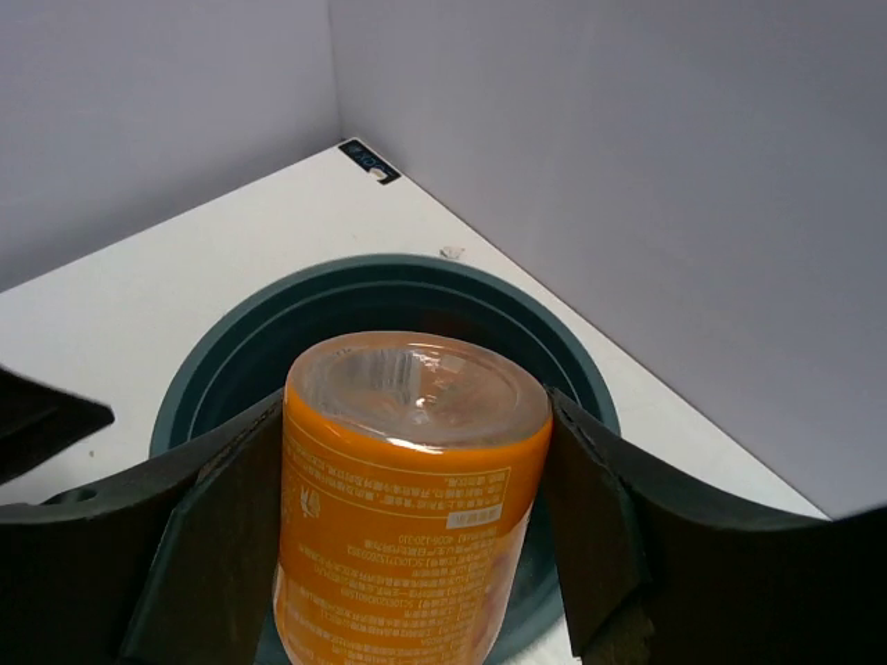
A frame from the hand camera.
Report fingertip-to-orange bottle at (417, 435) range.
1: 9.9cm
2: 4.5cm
2
